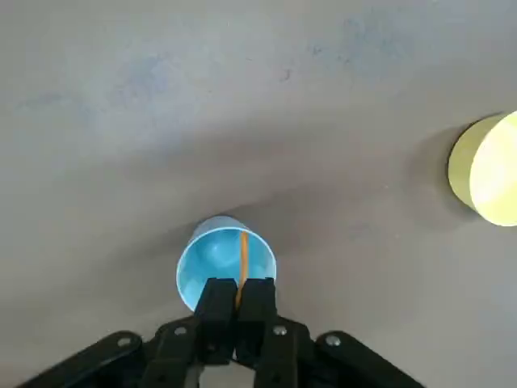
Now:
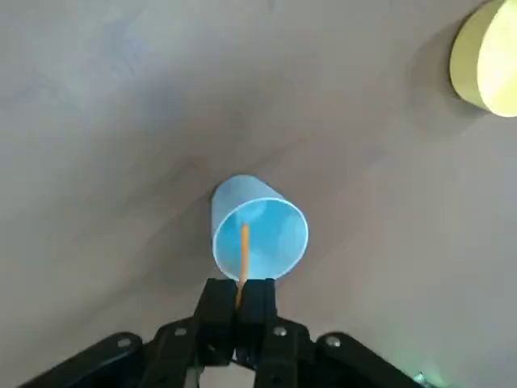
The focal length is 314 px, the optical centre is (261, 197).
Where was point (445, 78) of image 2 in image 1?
[444, 177]
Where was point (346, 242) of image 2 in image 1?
[316, 311]
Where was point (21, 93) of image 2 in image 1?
[49, 94]
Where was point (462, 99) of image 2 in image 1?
[458, 198]
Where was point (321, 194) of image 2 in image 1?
[299, 255]
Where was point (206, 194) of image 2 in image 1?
[187, 226]
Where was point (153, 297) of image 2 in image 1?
[108, 314]
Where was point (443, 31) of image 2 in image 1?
[446, 133]
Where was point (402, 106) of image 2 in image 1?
[396, 191]
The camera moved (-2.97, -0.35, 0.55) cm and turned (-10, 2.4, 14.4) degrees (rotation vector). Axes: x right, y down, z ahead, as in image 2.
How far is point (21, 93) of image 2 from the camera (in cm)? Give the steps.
Same point in image 1: (49, 94)
Lens distortion: small
Without the rotation = (49, 94) rotated by (10, -2.4, -14.4) degrees = (-13, 90)
Parallax in x = -13 − 21 = -34 px
Pixels from centre = -13 − 261 = -274 px
Depth = (focal length × move right − pixels from centre × move ahead) / parallax = (314 × (-2.97) − (-274) × 0.55) / (-34) = (-932.58 − (-150.7)) / (-34) = -781.88 / (-34) = 23.0 cm
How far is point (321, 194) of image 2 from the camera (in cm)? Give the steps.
Same point in image 1: (299, 255)
Lens distortion: small
Without the rotation = (299, 255) rotated by (10, -2.4, -14.4) degrees = (292, 191)
Parallax in x = 292 − 321 = -29 px
Pixels from centre = 292 − 261 = 31 px
Depth = (focal length × move right − pixels from centre × move ahead) / parallax = (314 × (-2.97) − 31 × 0.55) / (-29) = (-932.58 − 17.05) / (-29) = -949.63 / (-29) = 32.7 cm
